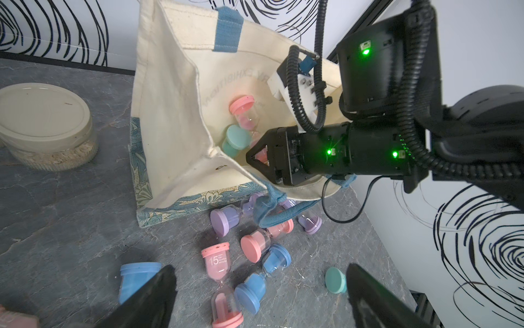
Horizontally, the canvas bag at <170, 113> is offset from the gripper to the left.
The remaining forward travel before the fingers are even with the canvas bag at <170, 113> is 4 inches.
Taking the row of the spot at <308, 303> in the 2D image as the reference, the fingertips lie above it.
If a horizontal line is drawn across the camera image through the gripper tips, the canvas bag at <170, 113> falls above it.
